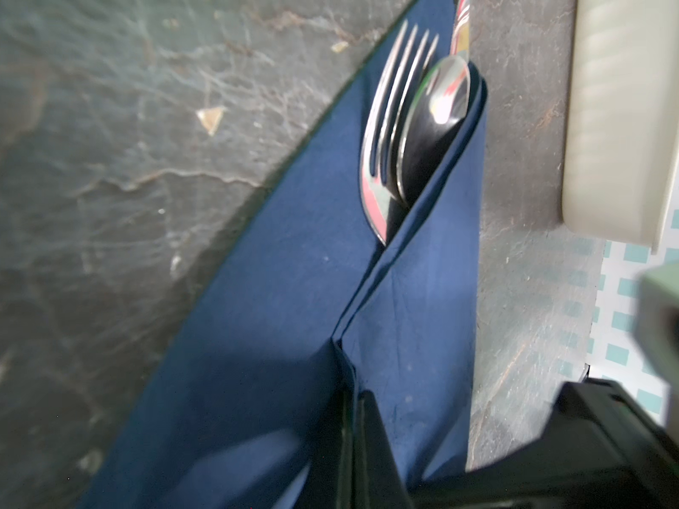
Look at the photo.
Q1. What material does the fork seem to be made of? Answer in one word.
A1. Metal

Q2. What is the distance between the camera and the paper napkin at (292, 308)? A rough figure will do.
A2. Around 8 cm

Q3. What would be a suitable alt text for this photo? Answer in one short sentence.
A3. A gripper reaches a folded blue napkin with a fork and spoon tucked inside, on a dark stone-like surface.

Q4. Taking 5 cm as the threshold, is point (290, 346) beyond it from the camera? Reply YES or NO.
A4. YES

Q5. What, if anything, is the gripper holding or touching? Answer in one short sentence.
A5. The gripper is touching the folded dark blue napkin.

